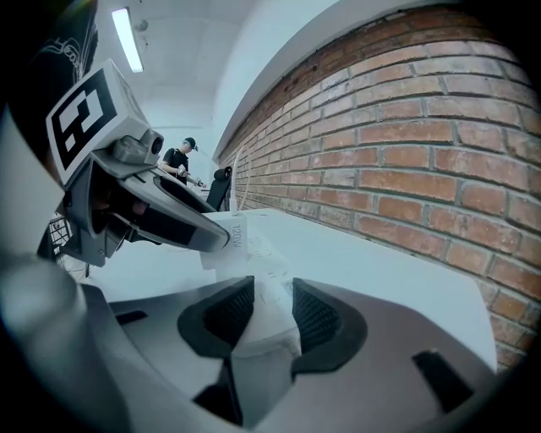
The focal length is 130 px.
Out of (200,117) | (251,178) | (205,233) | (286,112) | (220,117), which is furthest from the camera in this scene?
(200,117)

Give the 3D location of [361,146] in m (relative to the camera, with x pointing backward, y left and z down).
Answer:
(-0.274, -0.241, -0.187)

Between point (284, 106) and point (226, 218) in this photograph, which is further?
point (284, 106)

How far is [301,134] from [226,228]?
0.503m

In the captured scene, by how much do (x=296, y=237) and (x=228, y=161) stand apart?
161.4 centimetres

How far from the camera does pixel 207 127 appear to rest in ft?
7.069

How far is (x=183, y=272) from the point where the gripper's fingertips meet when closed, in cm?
14.2

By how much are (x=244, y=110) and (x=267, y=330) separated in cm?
111.7

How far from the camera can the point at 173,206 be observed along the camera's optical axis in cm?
8.5

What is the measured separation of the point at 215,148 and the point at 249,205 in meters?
1.343

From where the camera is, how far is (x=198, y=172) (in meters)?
2.277

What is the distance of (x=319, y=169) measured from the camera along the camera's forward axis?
0.411 metres

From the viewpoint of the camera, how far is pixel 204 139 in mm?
2188

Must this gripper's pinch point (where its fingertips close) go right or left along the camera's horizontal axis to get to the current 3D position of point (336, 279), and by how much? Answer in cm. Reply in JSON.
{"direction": "right", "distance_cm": 10.4}

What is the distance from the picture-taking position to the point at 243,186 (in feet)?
3.644

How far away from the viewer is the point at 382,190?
247 millimetres

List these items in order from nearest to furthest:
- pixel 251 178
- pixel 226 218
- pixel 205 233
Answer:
pixel 205 233
pixel 226 218
pixel 251 178

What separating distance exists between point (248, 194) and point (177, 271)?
0.906 metres

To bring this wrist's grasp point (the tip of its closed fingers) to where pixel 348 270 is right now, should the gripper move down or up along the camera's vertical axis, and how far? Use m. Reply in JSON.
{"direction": "down", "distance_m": 0.036}

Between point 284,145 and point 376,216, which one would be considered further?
point 284,145

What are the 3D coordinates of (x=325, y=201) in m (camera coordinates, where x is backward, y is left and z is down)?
(-0.401, -0.181, -0.050)

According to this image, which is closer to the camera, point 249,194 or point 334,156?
point 334,156

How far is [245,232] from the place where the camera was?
0.473 ft

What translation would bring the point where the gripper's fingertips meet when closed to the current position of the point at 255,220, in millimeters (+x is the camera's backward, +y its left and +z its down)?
(-368, 50, -40)

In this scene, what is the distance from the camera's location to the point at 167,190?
4.92 inches

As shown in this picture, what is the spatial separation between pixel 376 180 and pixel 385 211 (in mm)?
79

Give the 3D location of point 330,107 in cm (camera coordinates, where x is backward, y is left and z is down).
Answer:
(-32.4, -19.5, -36.1)
